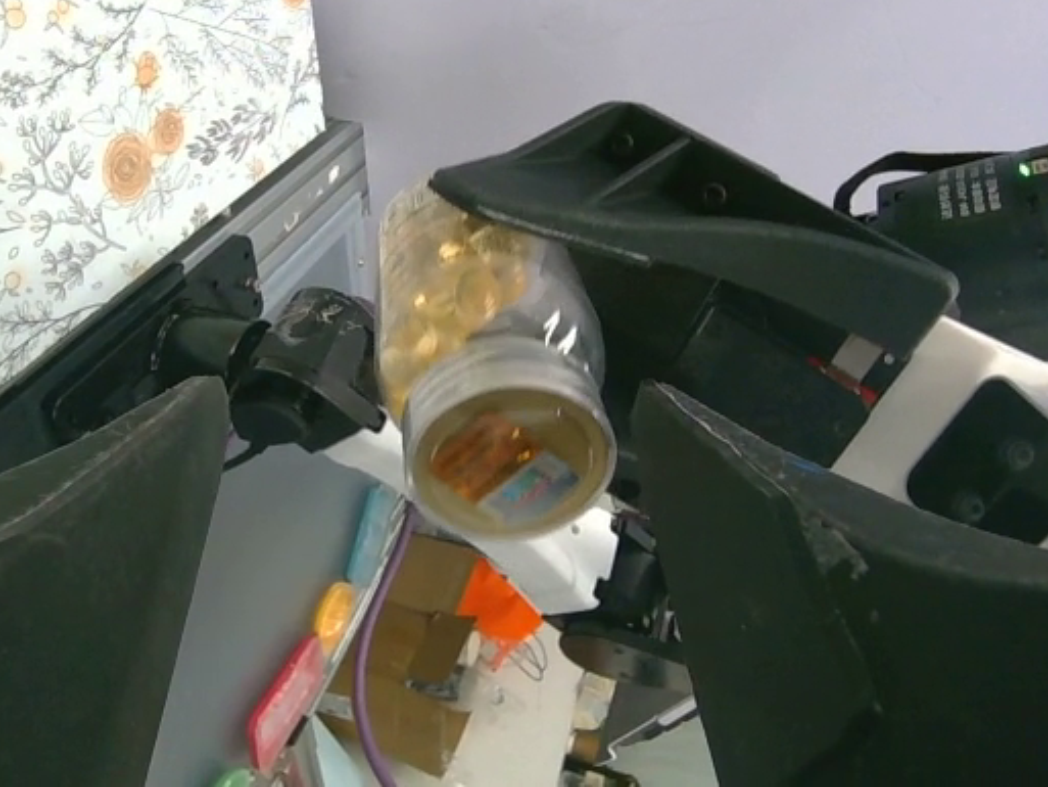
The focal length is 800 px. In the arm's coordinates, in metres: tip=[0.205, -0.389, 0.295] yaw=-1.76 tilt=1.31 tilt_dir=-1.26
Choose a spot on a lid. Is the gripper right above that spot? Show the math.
Lid: at (509, 448)
Going straight down, the gripper lands at: (430, 400)
Offset right in the image ≈ -0.002 m
Offset up in the image ≈ -0.006 m
Image right, in the arm's axes = (cos(yaw), sin(yaw)) = (cos(-1.76), sin(-1.76)) = (-0.188, -0.982)
Image up, in the arm's axes = (-sin(yaw), cos(yaw)) = (0.982, -0.188)
Move = offset right · image right + offset up · image up = -0.002 · (-0.188, -0.982) + (-0.006) · (0.982, -0.188) = (-0.006, 0.003) m
Goal = tip + move = (0.205, -0.389) + (-0.006, 0.003) = (0.199, -0.386) m
Length of the move = √((-0.006)² + 0.003²) = 0.007 m
Lined up (within 0.02 m)? 0.007 < 0.02, so yes
